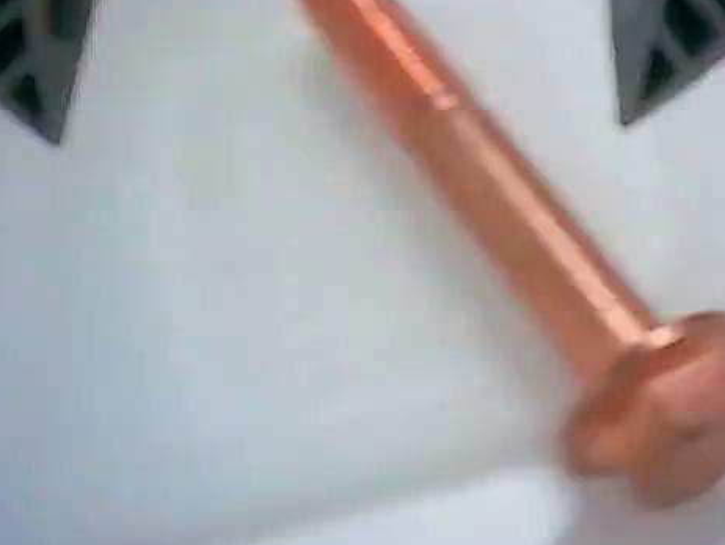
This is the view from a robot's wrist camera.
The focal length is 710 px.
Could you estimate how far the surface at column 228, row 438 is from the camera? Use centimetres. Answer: ~20.3 centimetres
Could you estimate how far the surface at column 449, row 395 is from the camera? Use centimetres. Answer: ~19.7 centimetres
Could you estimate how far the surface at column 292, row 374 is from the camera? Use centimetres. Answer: ~19.4 centimetres
